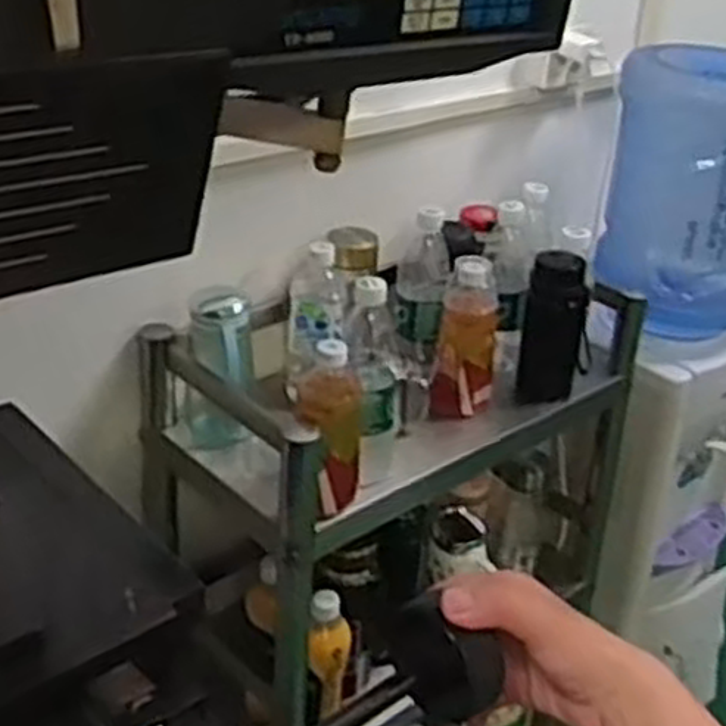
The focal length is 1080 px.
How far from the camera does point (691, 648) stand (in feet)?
5.433

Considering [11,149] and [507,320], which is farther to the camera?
[507,320]

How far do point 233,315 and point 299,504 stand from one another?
0.682 feet

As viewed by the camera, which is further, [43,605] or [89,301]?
[89,301]

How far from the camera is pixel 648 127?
136.0 centimetres

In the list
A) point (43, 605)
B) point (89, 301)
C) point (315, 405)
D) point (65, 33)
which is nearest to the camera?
point (65, 33)

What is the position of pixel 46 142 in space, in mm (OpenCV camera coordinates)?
(-94, -66, 326)

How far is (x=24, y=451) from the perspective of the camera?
0.570 metres

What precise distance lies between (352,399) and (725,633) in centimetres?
99.0

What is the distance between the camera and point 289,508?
3.541 feet

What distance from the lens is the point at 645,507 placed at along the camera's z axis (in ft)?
4.896

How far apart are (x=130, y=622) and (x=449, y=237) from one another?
2.964 feet

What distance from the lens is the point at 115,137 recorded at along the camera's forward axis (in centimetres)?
33.7

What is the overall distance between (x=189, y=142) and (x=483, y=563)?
1.158m

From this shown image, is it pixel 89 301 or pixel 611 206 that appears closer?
pixel 89 301

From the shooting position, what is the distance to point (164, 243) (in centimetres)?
37.2

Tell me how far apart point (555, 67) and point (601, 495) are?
1.920 ft

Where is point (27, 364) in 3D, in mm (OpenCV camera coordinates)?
(-352, 0, 1174)

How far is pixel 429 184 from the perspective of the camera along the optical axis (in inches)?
53.44

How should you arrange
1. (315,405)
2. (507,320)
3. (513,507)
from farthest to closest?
(513,507) > (507,320) > (315,405)

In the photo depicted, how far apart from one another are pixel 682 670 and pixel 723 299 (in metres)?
0.597

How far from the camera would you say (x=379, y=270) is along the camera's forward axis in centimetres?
127.7

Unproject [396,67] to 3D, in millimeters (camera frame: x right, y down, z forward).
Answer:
(21, -187, 674)
